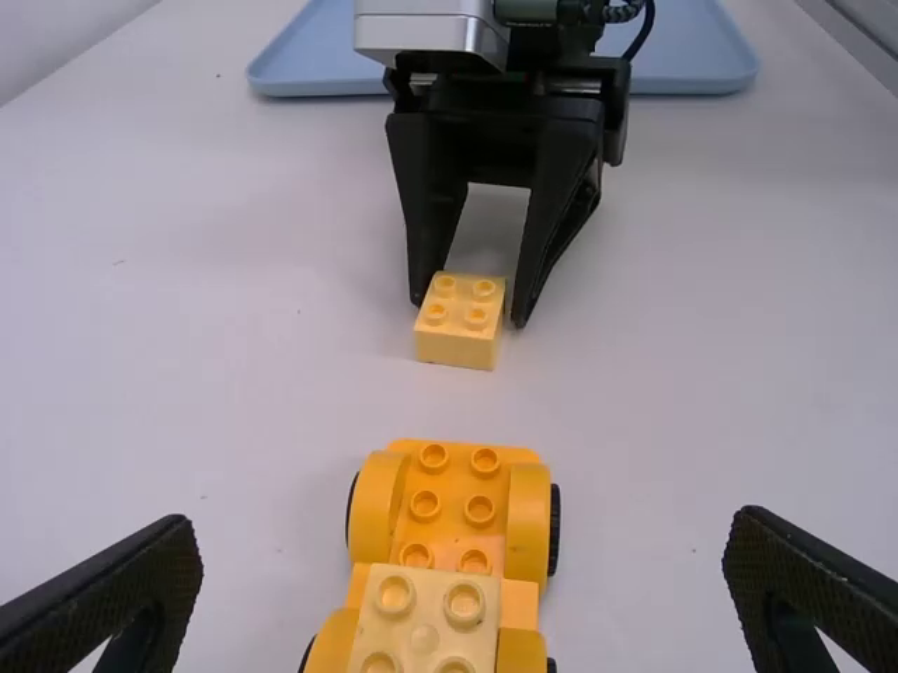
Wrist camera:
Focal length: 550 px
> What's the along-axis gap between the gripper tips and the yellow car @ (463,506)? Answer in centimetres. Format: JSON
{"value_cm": 5.2}
